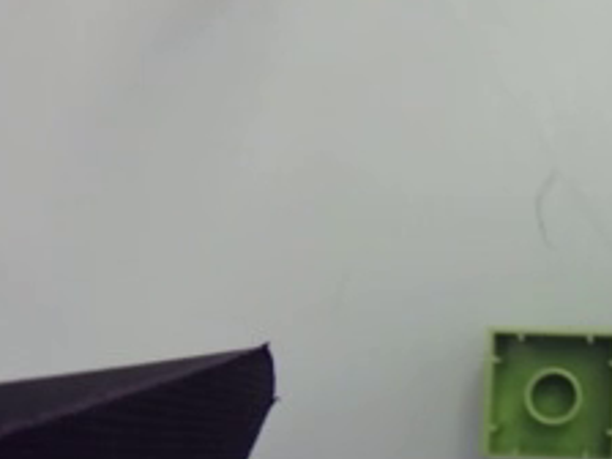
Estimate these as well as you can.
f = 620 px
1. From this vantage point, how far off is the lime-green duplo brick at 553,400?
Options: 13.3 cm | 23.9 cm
13.3 cm
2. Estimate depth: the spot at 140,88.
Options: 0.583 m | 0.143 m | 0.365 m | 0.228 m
0.228 m
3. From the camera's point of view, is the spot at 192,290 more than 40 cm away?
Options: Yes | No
No
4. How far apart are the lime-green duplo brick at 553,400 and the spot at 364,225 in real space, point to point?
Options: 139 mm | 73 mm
73 mm
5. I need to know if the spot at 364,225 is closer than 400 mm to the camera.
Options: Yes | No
Yes
